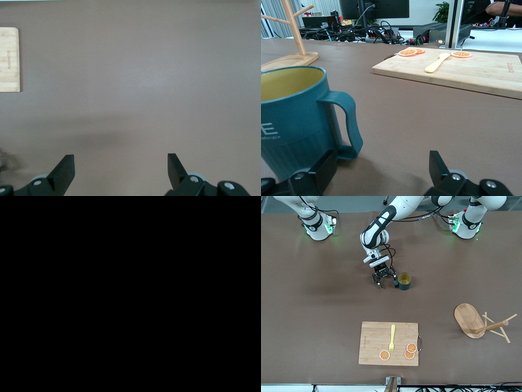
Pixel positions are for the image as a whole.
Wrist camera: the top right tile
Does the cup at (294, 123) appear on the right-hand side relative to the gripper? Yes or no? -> no
